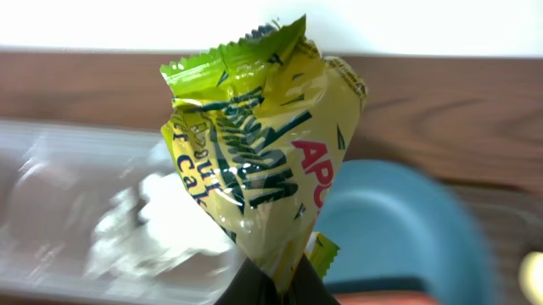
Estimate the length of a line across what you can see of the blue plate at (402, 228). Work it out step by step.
True size: about 11.8 cm
Edges: (403, 289), (416, 172)
Size in pixels = sqrt((416 - 403)^2 + (289 - 172)^2) = 118 px
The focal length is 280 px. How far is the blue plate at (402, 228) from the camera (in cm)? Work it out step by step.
Distance from the camera = focal length * true size / size in pixels = 280 * 11.8 / 118 = 28.0 cm
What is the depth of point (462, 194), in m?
0.298
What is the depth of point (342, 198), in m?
0.302
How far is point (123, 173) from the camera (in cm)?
33.6
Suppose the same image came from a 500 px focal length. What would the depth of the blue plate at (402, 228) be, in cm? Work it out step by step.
Distance from the camera = focal length * true size / size in pixels = 500 * 11.8 / 118 = 50.0 cm
